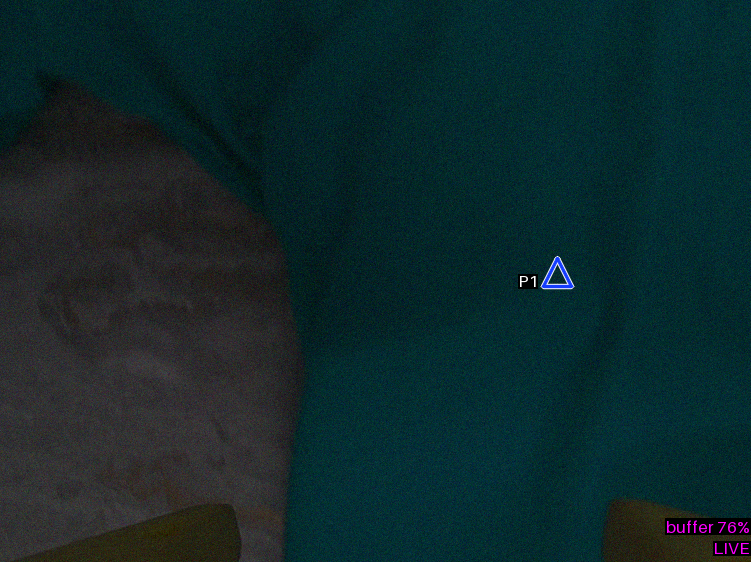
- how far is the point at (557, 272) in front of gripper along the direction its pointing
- 119mm forward.
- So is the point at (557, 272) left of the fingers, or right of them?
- Right, I think.
